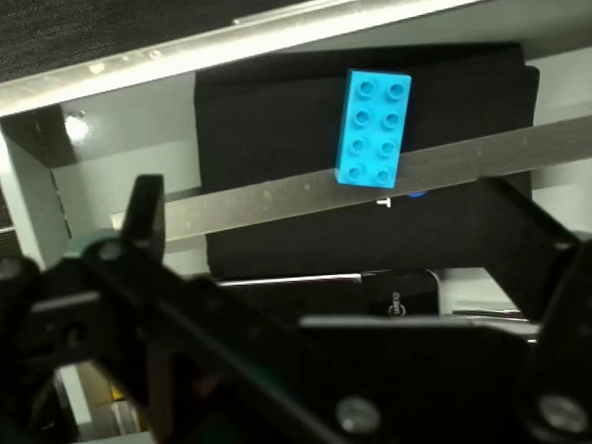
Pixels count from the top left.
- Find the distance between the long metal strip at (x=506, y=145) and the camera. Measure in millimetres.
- 341 millimetres
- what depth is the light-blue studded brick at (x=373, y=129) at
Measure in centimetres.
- 31.8 centimetres
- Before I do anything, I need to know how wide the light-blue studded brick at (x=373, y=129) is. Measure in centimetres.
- 3.5 centimetres
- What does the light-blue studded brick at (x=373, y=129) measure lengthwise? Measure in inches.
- 2.6 inches
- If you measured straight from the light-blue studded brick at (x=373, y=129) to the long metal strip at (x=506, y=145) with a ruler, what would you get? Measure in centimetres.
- 9.0 centimetres
